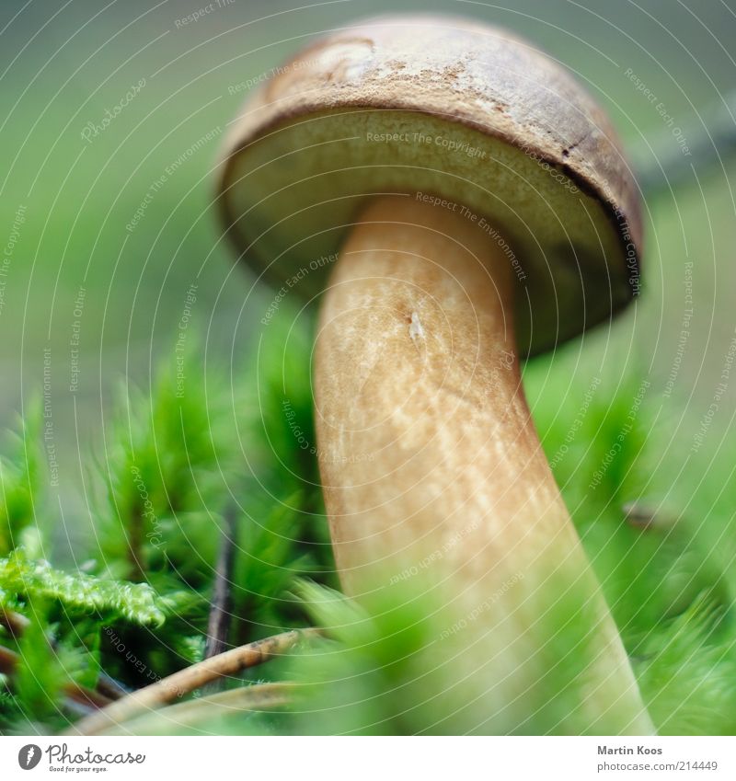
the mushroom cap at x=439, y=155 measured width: 52 millimeters
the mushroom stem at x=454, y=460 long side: 68 millimeters
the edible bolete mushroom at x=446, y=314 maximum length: 91 millimeters
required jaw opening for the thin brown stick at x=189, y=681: 3 millimeters
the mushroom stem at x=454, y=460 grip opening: 27 millimeters
